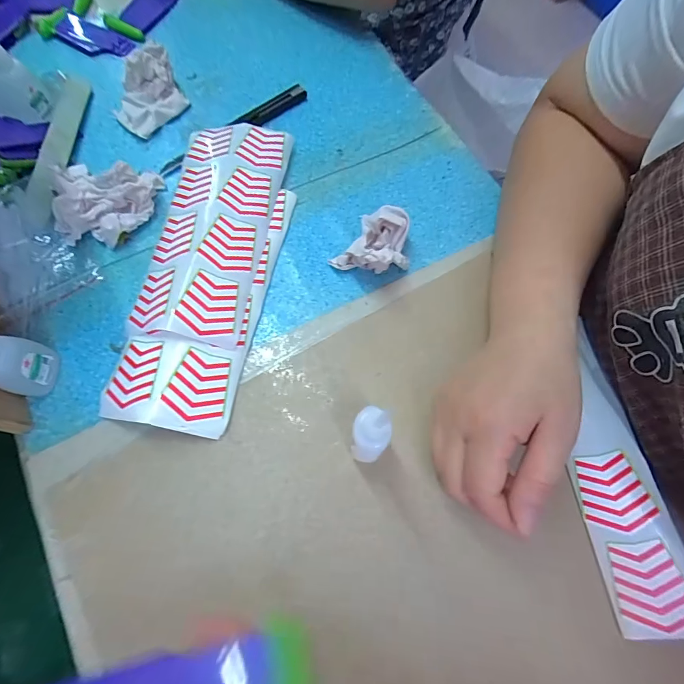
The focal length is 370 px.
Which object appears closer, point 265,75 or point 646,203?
point 646,203

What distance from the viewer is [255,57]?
398mm

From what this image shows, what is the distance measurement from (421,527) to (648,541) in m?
0.14

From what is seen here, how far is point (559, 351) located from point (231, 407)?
218 mm

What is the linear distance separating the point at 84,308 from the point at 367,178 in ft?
0.88

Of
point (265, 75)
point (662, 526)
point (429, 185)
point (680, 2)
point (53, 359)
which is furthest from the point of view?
point (265, 75)

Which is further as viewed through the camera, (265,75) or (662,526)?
(265,75)

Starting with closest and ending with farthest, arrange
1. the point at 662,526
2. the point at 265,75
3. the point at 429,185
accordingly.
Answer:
the point at 662,526 → the point at 429,185 → the point at 265,75

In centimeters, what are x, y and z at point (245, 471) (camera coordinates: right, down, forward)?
(-6.6, 8.9, 25.6)

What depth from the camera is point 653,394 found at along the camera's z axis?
23.2cm

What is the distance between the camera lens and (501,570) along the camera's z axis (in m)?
0.24

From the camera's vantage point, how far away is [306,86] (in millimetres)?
387

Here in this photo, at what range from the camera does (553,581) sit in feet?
0.79

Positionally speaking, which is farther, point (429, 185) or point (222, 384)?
point (429, 185)

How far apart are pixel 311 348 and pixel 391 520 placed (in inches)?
5.26

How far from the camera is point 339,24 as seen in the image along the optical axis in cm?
41.9

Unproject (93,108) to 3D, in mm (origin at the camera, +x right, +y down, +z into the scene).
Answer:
(-244, -229, 367)

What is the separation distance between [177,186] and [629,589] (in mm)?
443

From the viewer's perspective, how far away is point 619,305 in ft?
0.74

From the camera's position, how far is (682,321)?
18.5cm

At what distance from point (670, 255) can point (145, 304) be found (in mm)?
325

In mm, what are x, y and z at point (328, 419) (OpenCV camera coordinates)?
(-10, 57, 271)

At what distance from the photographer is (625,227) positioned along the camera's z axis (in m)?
0.23
